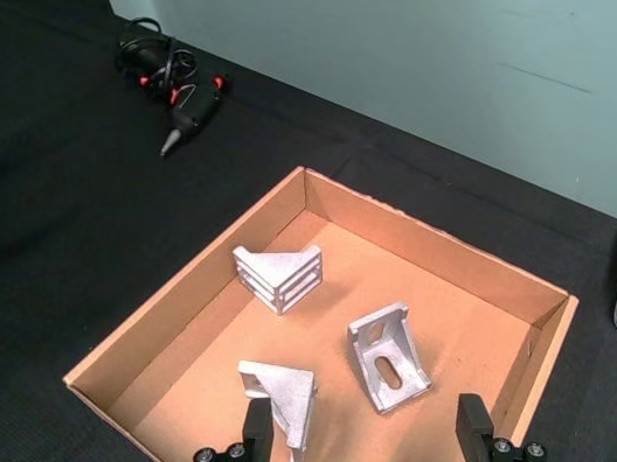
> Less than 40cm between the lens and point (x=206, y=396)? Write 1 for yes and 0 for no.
1
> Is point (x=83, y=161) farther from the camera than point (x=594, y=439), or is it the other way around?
Point (x=83, y=161)
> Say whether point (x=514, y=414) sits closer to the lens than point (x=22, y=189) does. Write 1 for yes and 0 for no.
1
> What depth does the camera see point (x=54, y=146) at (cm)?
Approximately 41.7cm
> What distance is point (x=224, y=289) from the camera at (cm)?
Approximately 31.1cm
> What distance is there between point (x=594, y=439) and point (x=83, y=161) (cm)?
Approximately 42.5cm
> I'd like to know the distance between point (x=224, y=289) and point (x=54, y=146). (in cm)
Approximately 22.9cm
